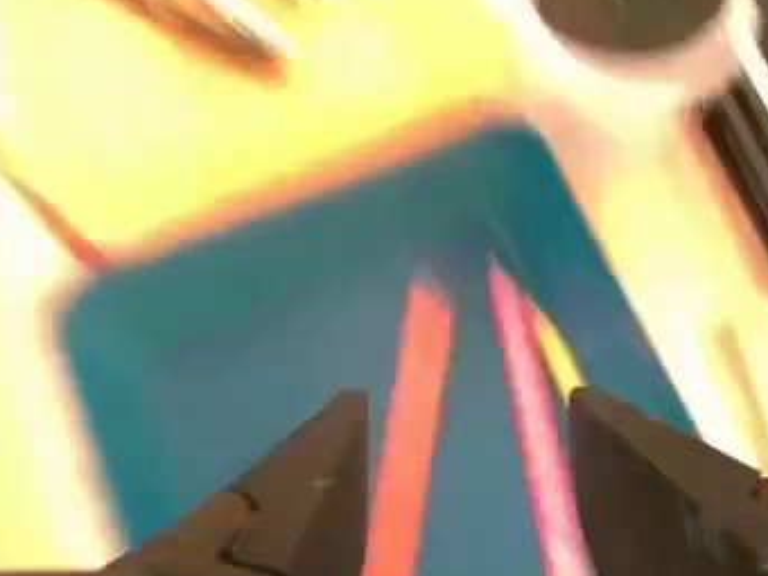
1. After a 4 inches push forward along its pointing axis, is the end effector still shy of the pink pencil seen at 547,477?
yes
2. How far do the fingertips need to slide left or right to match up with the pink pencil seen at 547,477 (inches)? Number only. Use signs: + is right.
1.9
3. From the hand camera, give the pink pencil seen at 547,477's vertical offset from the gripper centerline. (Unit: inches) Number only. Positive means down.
4.7
